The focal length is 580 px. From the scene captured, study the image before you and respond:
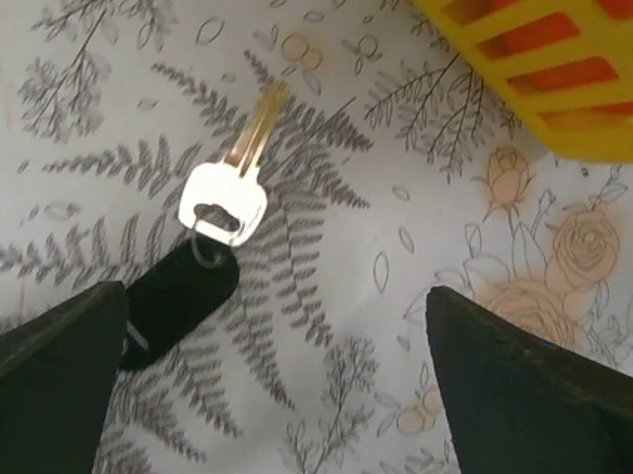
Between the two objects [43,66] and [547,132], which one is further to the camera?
[547,132]

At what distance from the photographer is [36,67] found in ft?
0.526

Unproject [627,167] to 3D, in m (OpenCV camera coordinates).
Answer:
(0.112, -0.025, 0.216)

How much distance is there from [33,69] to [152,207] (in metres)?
0.052

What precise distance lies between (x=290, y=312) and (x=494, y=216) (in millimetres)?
77

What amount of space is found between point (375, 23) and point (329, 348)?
0.346 feet

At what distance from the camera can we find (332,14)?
0.185 meters

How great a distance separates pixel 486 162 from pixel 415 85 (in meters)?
0.036

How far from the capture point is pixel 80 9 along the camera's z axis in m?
0.164

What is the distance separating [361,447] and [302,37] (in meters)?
0.131

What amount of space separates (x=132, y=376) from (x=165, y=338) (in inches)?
0.58

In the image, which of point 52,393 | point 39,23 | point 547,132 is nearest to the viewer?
point 52,393

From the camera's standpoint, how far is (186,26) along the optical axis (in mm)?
172

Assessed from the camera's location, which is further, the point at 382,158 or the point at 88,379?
the point at 382,158

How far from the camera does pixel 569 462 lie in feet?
0.263

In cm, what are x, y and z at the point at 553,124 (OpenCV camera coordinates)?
(7.2, -3.5, 18.1)

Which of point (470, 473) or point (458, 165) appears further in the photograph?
point (458, 165)

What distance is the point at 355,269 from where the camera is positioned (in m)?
0.187

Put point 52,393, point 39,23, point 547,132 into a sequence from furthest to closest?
point 547,132
point 39,23
point 52,393

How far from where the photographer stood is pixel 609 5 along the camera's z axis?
0.431 feet

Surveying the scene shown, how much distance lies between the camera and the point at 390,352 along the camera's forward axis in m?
0.190

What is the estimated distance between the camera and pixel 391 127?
19.1 centimetres

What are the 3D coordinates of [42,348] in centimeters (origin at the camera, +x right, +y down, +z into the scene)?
(-4.7, 1.9, 9.7)
